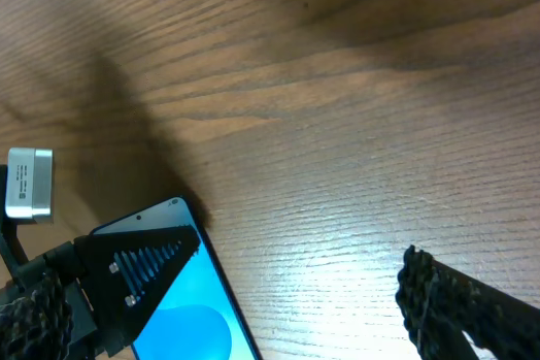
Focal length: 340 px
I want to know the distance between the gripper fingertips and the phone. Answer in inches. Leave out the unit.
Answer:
6.9
